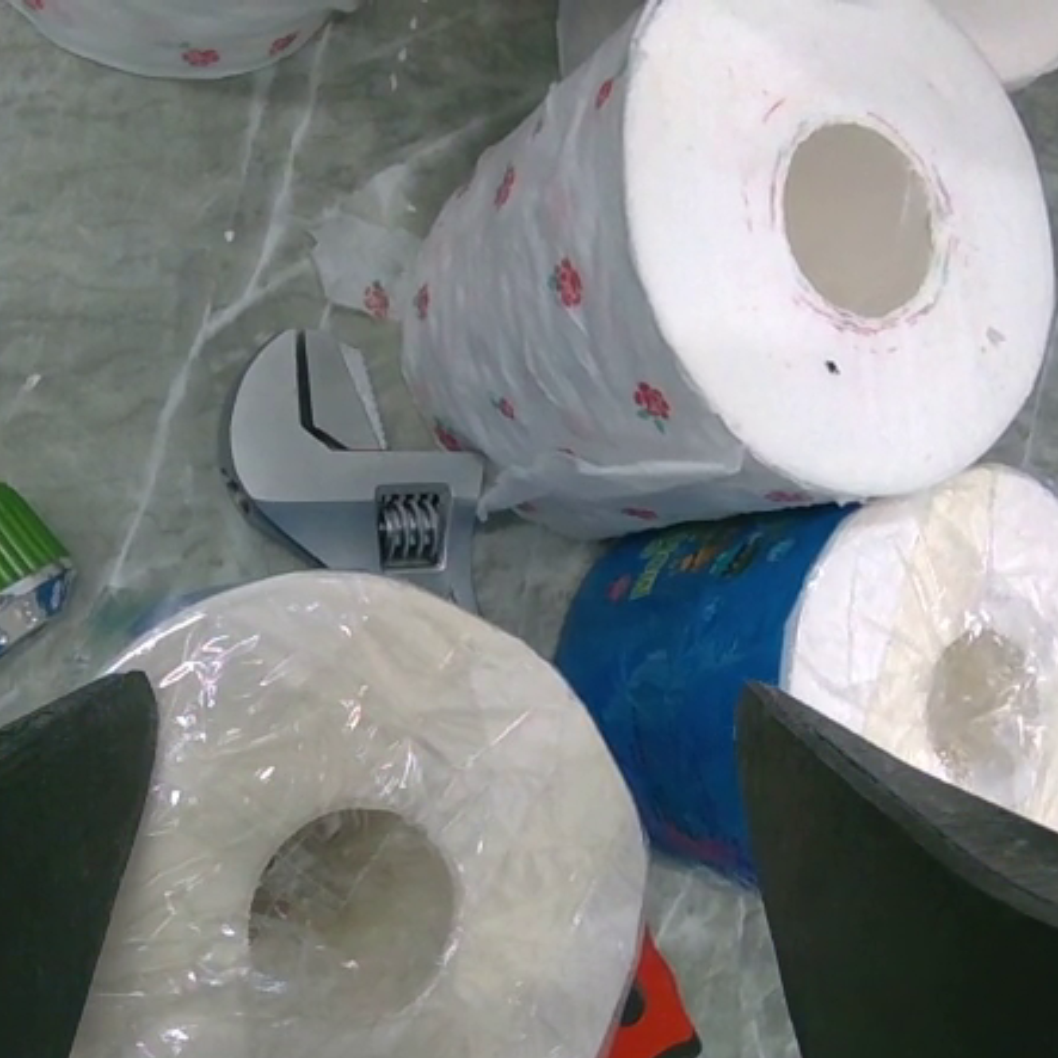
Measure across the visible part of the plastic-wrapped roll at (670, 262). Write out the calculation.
True size ≈ 14.6 cm
Opposite edges: (414, 299), (1043, 209)
Size in the image = √((1043 - 414)² + (299 - 209)²) = 635 px
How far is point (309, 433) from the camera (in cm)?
25.7
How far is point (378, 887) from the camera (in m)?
0.167
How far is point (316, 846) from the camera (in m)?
0.163
